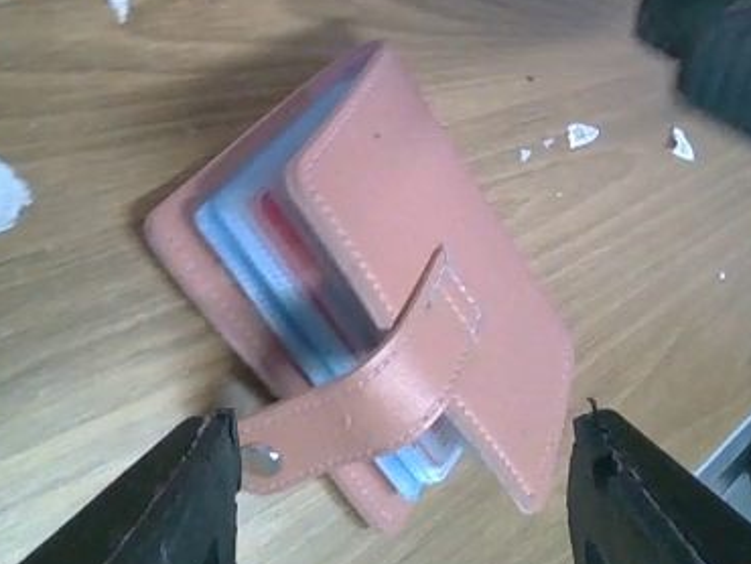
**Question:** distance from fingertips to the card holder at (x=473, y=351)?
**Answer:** Around 9.3 cm to the card holder.

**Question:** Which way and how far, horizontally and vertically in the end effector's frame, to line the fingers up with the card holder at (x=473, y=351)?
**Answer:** Move 1.7 cm right and 4.5 cm down.

